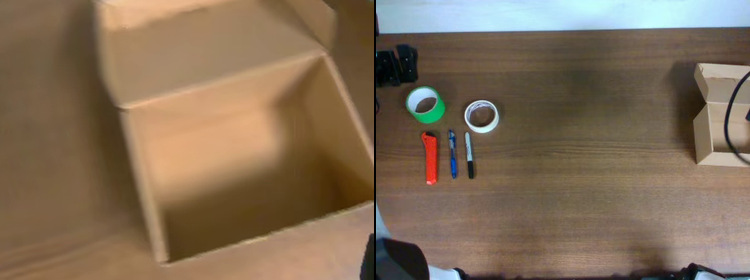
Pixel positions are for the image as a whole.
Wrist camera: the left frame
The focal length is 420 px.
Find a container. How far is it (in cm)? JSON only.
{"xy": [248, 149], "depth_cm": 44.7}
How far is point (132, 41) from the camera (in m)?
0.44
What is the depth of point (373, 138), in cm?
44.1
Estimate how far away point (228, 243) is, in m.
0.42
